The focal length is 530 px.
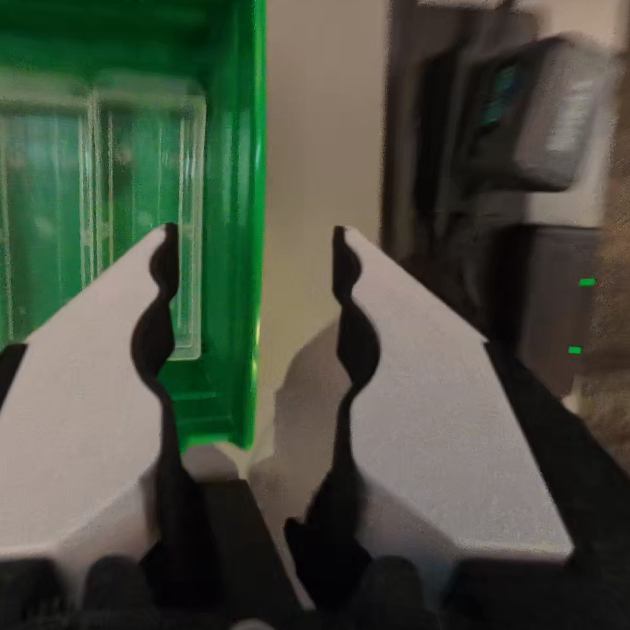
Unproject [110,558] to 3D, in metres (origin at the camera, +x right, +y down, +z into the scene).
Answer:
(-0.024, 0.028, 0.061)

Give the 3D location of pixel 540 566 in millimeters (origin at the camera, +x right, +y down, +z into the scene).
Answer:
(25, 28, 65)

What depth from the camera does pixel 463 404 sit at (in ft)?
0.277

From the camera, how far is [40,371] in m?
0.084

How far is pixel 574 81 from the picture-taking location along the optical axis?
0.936ft

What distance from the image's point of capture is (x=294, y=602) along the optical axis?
25.6 centimetres

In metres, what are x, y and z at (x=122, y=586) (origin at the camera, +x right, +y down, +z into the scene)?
(-0.021, 0.029, 0.058)

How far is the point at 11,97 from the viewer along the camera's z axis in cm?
23.7

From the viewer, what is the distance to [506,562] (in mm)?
65

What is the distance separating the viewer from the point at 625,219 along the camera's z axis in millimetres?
1257

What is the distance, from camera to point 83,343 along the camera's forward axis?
89mm

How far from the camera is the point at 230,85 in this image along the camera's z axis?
0.784ft
